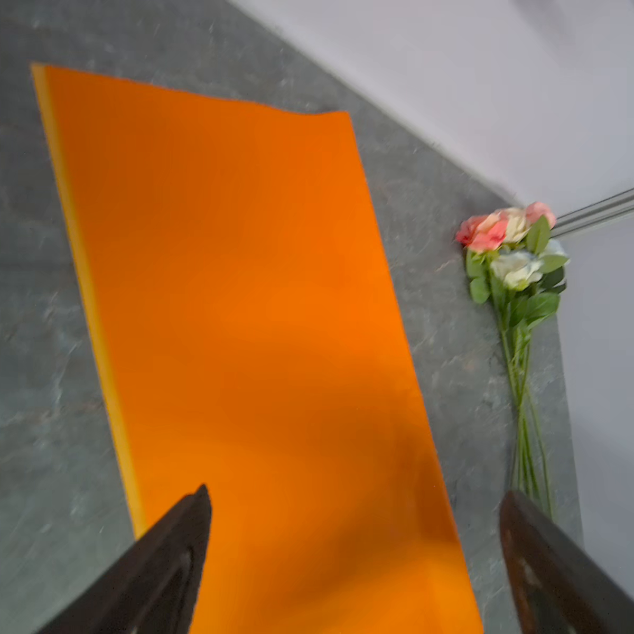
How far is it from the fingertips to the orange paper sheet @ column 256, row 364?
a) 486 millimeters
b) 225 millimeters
b
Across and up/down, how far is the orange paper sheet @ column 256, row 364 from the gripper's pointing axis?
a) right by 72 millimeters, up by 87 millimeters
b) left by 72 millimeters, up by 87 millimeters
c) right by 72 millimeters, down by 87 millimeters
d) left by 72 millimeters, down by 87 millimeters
d
